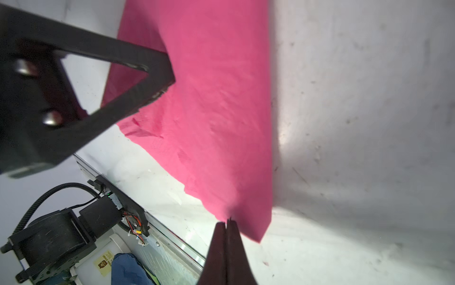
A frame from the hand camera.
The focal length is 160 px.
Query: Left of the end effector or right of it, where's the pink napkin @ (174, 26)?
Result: left
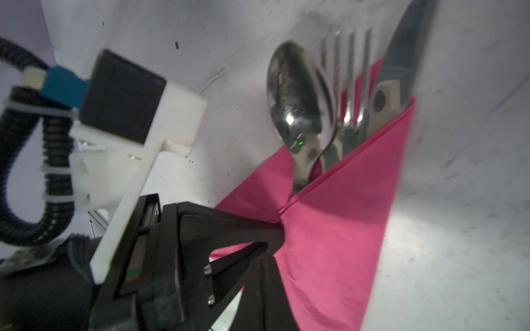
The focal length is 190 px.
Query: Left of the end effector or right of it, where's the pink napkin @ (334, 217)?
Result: right
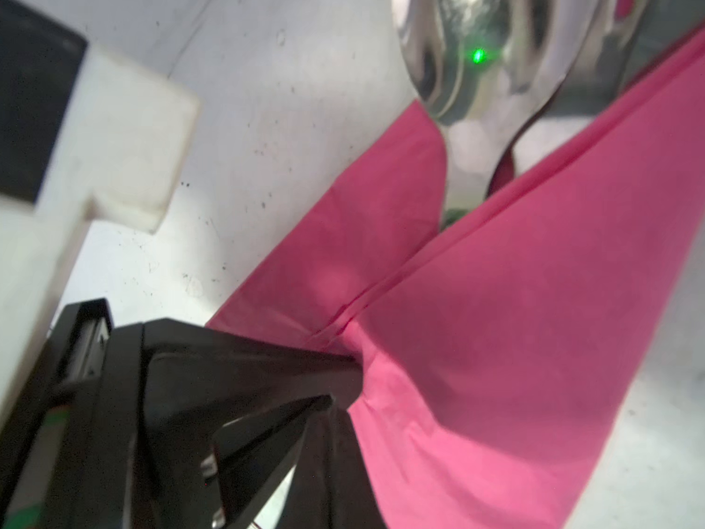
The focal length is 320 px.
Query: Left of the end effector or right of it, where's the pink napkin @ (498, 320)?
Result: right
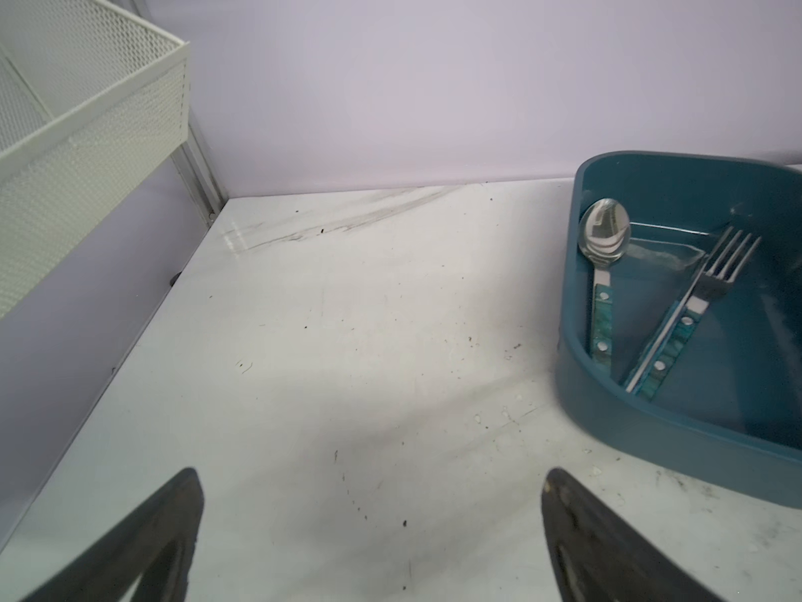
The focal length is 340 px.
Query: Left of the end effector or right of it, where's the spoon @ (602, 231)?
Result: right
